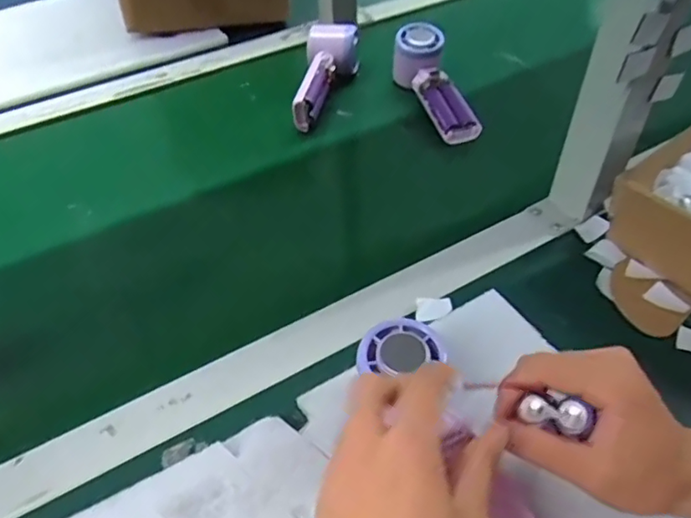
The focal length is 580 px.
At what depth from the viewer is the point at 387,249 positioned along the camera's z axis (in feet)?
3.000

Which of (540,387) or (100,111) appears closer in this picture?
(540,387)

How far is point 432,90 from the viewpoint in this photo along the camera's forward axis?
0.637m

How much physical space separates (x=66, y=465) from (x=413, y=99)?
49.7 centimetres

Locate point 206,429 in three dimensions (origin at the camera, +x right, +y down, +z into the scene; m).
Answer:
(-0.095, 0.117, 0.396)

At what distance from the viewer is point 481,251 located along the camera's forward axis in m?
0.497

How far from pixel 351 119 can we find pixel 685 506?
1.886ft

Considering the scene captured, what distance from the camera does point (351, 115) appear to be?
74.9 cm

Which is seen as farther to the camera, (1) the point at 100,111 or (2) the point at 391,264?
(2) the point at 391,264

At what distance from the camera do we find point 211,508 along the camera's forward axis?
0.352m

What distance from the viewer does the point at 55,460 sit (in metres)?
0.385

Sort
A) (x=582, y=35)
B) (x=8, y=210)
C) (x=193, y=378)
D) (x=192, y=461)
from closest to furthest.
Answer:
(x=192, y=461) → (x=193, y=378) → (x=8, y=210) → (x=582, y=35)

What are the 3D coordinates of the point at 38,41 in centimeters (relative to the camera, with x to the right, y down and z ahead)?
(-40.3, -28.6, 76.0)

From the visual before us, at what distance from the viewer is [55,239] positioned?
0.555m

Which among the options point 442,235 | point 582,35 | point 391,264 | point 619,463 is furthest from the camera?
point 391,264

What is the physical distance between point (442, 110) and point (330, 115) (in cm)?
15.2

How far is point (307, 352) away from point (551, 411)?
7.79 inches

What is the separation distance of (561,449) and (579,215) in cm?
28.3

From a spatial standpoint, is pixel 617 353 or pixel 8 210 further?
pixel 8 210

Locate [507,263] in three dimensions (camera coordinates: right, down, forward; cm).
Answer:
(13.8, 0.4, 49.4)

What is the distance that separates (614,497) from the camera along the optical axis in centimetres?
29.1

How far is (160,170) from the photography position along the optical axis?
589 millimetres

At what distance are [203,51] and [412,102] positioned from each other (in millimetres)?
306
